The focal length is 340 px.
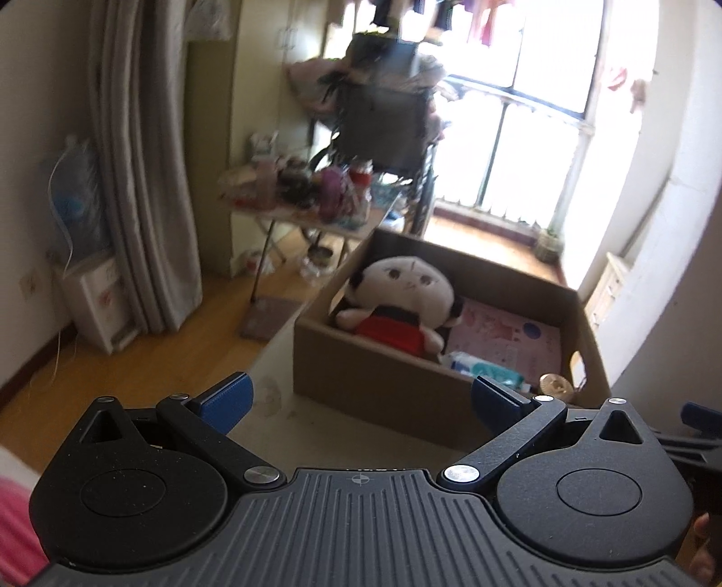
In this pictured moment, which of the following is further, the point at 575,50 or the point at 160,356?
the point at 575,50

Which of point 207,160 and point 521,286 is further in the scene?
point 207,160

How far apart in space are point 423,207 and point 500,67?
1.27 metres

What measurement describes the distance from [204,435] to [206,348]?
112.9cm

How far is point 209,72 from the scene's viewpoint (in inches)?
35.91

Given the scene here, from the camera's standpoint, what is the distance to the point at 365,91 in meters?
1.13

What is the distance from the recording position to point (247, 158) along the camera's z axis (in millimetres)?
1187

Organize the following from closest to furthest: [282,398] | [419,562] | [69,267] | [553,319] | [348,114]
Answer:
[419,562] < [282,398] < [553,319] < [69,267] < [348,114]

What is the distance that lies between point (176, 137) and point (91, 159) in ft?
0.88

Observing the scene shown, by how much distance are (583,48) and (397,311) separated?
2296mm

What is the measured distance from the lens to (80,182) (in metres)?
0.67

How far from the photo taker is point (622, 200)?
4.003 feet

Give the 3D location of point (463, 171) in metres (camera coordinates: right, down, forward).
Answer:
(0.677, -0.844, 2.084)

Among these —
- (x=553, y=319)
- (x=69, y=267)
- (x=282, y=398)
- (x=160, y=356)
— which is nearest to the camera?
(x=282, y=398)

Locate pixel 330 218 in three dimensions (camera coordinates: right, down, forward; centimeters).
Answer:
(-9.1, -24.0, 99.6)

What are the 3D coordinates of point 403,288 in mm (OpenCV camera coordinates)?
(54, -14, 442)

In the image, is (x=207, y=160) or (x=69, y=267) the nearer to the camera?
(x=69, y=267)

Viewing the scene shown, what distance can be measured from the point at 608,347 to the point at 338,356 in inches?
35.72

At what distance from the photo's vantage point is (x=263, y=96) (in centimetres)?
111.0

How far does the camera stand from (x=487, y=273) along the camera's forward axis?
50.1 cm

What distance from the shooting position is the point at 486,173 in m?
2.04

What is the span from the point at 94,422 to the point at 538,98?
93.87 inches

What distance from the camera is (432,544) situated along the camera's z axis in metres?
0.04
